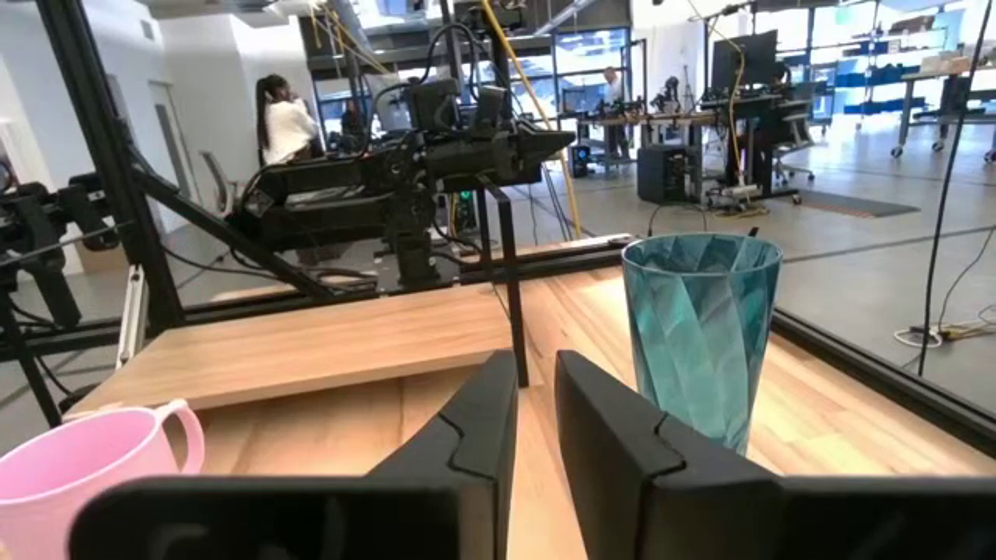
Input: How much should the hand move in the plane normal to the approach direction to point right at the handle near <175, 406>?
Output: Left 9.2 inches, down 5.9 inches
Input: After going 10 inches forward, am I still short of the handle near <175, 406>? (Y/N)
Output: N
